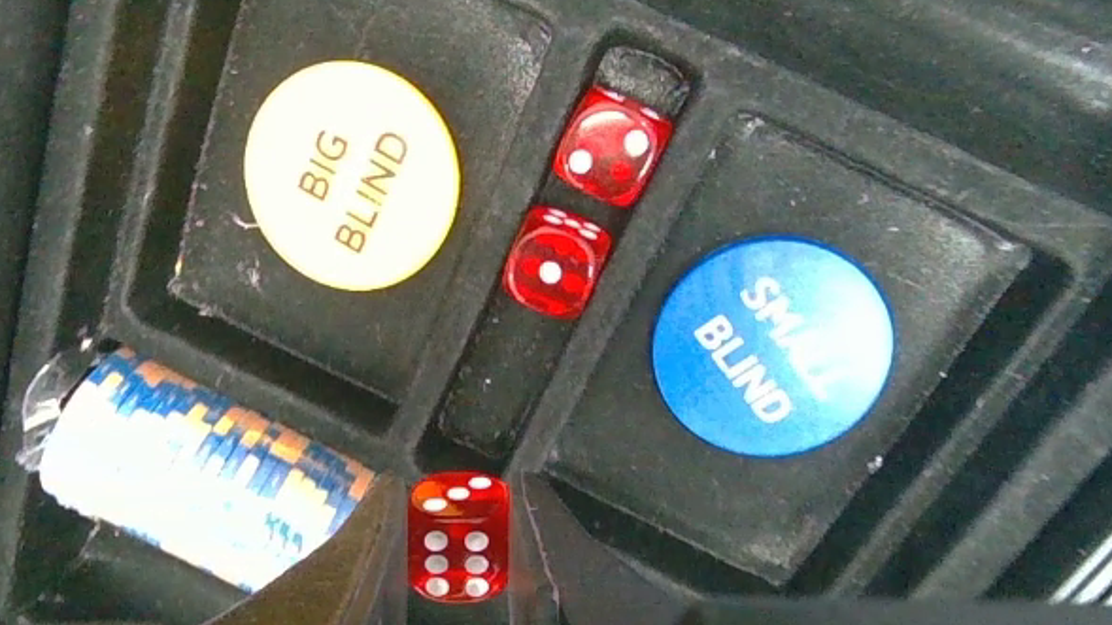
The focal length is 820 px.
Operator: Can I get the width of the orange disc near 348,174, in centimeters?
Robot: A grasp on the orange disc near 348,174 requires a jaw opening of about 4.9cm.
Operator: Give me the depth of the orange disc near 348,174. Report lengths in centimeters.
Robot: The z-distance from the camera to the orange disc near 348,174 is 17.7cm.
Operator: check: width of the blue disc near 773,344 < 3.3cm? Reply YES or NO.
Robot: NO
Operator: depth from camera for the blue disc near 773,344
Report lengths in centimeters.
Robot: Seen from the camera, the blue disc near 773,344 lies at a depth of 17.1cm.
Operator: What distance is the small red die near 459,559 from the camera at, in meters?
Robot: From the lens, the small red die near 459,559 is about 0.142m away.
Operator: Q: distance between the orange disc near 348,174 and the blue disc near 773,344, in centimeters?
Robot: Measured point to point, the orange disc near 348,174 and the blue disc near 773,344 are 9.7cm apart.
